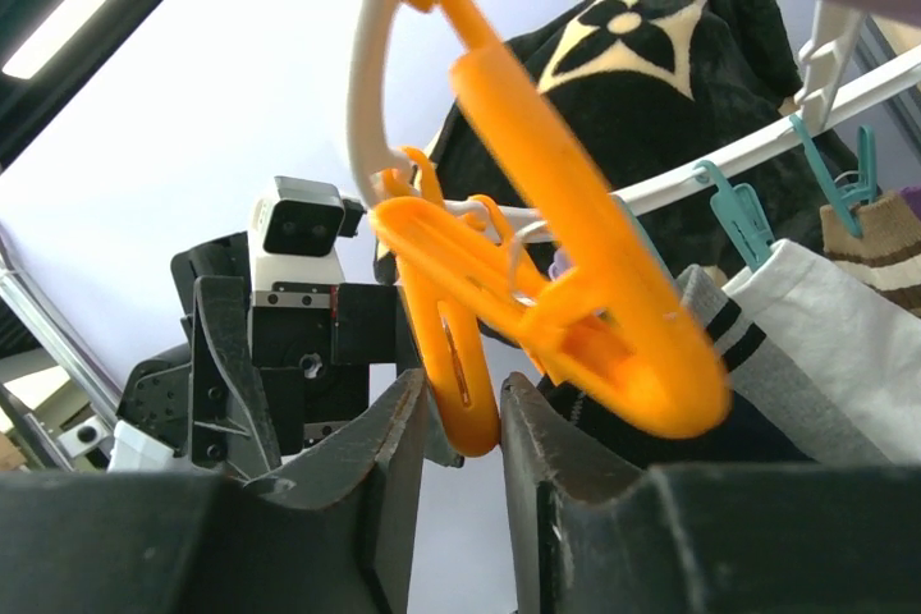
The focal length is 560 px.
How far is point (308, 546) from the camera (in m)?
0.050
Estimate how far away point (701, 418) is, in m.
0.092
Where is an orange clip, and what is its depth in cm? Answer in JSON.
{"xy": [646, 348], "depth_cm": 9.1}
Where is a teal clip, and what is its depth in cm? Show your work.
Pixel: (736, 204)
Edge pixels: (710, 162), (768, 258)
Span in pixels = √((768 - 710)² + (258 - 162)²) = 112 px
Real span ≈ 6.4 cm
Depth = focal length × real span / span in pixels = 560 × 6.4 / 112 = 32.0 cm
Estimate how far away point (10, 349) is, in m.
3.479
